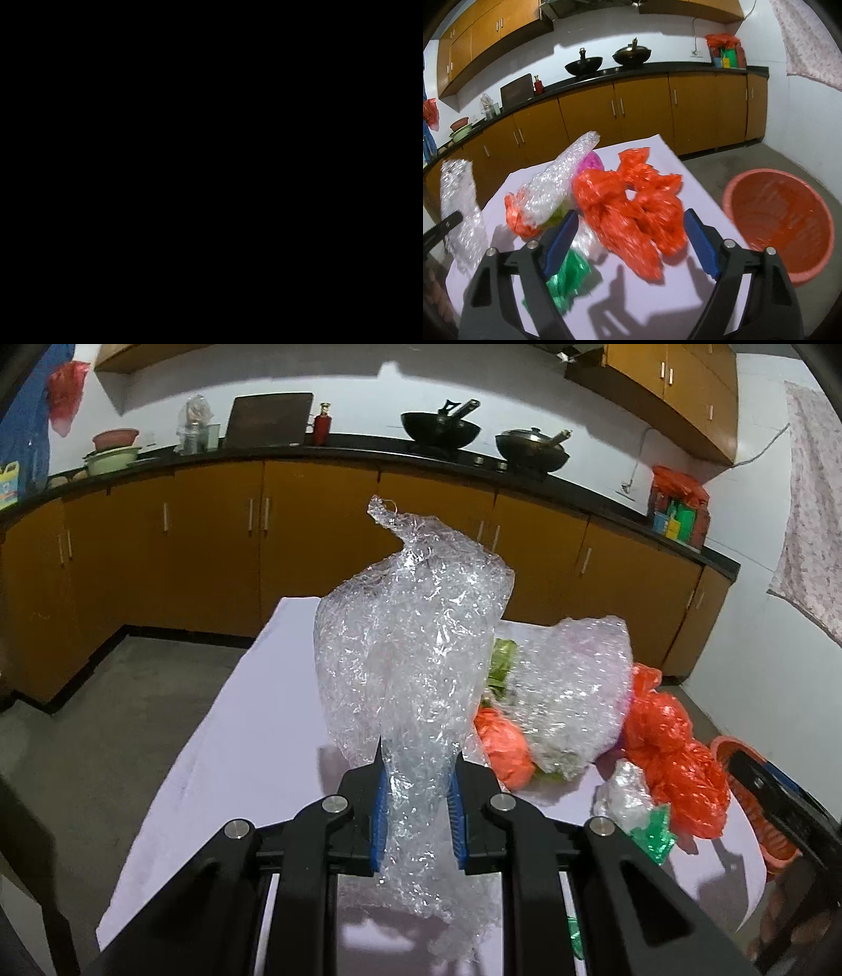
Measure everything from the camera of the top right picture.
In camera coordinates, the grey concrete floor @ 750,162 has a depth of 43.4 in.
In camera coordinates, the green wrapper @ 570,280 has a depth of 5.3 in.
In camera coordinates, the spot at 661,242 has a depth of 6.0 in.
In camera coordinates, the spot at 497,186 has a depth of 44.3 in.
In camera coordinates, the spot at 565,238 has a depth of 3.1 in.
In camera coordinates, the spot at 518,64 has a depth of 42.5 in.
